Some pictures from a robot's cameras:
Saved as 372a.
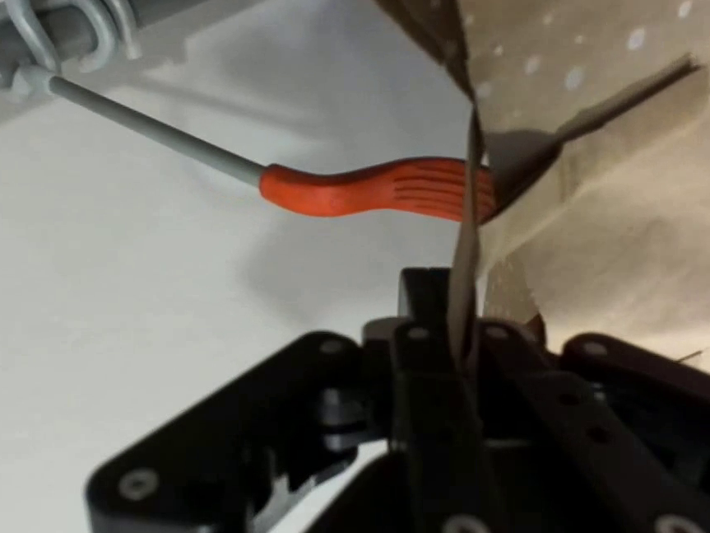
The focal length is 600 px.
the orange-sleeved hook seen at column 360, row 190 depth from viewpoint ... 24.7 cm.
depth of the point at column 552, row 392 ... 10.2 cm.
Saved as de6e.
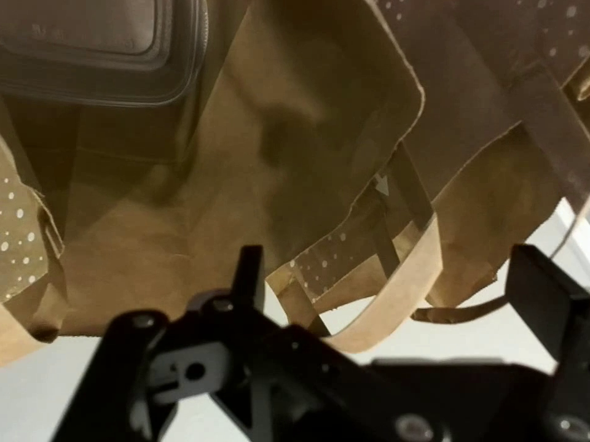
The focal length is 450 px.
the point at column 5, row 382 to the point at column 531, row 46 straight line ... 66.8 cm.
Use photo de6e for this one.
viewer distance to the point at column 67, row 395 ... 58.1 cm.
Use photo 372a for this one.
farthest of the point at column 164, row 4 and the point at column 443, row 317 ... The point at column 164, row 4.
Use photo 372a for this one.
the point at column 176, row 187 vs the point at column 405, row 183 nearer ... The point at column 405, row 183.
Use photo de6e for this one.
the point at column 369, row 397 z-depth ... 7.5 cm.
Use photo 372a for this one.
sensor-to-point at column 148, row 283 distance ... 53.4 cm.
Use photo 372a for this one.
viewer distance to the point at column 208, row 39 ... 61.1 cm.
